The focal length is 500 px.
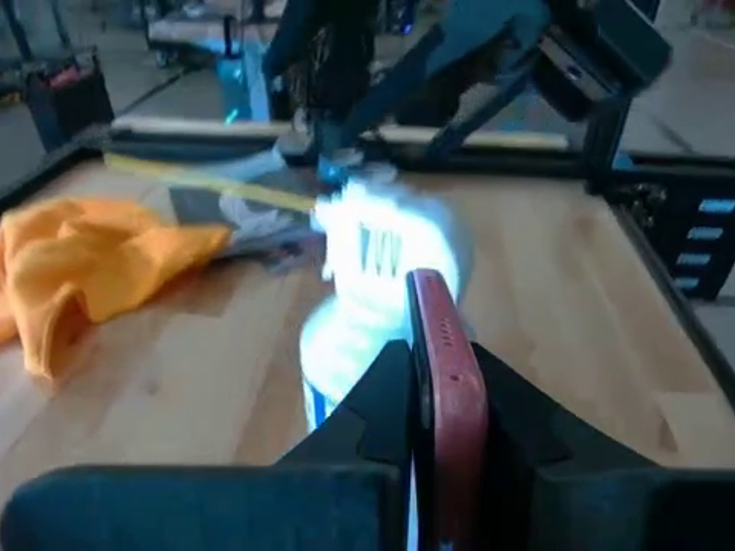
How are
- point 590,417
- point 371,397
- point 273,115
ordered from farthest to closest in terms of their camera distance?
point 273,115, point 590,417, point 371,397

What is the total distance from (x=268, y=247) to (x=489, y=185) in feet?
1.097

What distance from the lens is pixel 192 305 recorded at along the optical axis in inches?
18.56

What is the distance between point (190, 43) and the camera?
2.381 meters

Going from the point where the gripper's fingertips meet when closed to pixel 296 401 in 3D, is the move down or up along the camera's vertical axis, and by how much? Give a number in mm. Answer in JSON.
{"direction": "down", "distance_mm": 75}

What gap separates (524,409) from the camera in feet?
0.238

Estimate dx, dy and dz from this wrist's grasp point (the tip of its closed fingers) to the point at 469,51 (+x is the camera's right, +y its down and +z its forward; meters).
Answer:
(0.026, -0.106, 0.081)

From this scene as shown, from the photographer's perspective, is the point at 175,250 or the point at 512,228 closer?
the point at 175,250

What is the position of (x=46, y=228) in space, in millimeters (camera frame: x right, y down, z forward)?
(-322, -47, 505)

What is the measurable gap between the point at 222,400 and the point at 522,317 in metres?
0.272

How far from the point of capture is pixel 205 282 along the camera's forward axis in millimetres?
502

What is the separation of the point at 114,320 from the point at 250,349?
0.136 meters

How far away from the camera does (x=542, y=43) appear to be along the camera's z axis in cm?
20.3

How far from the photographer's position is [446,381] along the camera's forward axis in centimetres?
7.7

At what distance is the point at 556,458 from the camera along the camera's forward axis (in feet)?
0.195

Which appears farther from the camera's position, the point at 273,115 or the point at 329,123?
the point at 273,115

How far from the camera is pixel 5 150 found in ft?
10.366

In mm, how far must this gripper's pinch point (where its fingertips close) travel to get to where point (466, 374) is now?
31

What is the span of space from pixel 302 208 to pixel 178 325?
20.6 cm

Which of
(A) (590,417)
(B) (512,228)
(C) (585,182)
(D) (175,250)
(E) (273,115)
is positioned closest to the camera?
(A) (590,417)

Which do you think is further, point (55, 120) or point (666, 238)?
point (55, 120)

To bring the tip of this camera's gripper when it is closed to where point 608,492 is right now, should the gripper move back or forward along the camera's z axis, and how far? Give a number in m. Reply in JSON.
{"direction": "back", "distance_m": 0.064}

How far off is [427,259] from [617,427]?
27.7 cm

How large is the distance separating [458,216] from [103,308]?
404mm

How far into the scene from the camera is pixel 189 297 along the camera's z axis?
1.576 ft

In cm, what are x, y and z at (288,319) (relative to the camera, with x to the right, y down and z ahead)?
(-7.1, 4.0, 45.4)

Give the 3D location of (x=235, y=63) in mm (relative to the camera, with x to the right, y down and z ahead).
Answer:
(-665, -1066, 2513)
